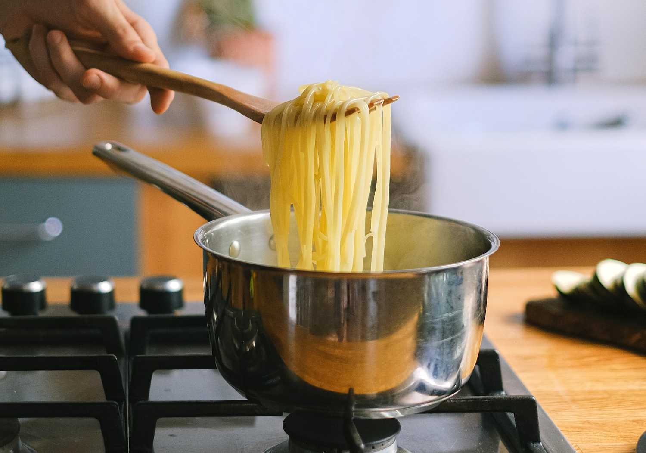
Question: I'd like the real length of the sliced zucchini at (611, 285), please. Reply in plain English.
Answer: The longest side of the sliced zucchini at (611, 285) is approximately 1.6 in.

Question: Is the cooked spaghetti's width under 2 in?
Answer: no

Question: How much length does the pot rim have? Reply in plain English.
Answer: The overall length of the pot rim works out to 6.5 in.

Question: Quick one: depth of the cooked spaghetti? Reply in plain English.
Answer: The z-distance from the camera to the cooked spaghetti is 29.6 in.

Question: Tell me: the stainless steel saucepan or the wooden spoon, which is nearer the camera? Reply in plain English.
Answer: From the camera's viewpoint, the closer of the stainless steel saucepan and the wooden spoon is the stainless steel saucepan.

